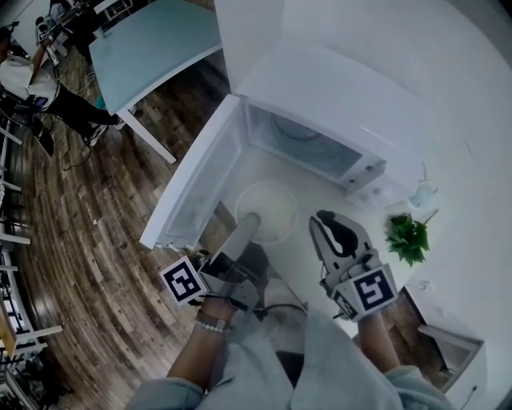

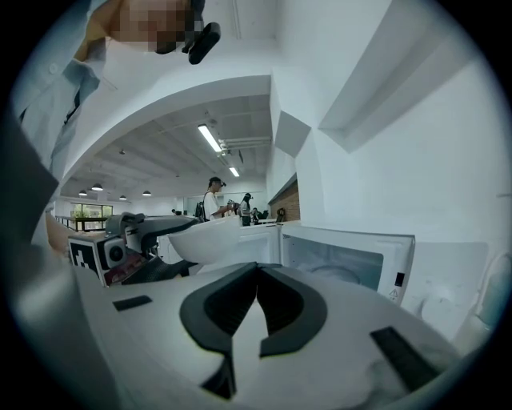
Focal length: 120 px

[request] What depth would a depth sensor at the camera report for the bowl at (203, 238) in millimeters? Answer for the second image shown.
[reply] 111 millimetres
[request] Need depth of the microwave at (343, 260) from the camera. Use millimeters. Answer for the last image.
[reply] 403 millimetres
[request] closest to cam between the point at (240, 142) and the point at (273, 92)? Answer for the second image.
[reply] The point at (273, 92)
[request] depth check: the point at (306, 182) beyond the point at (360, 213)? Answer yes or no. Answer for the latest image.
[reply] Yes
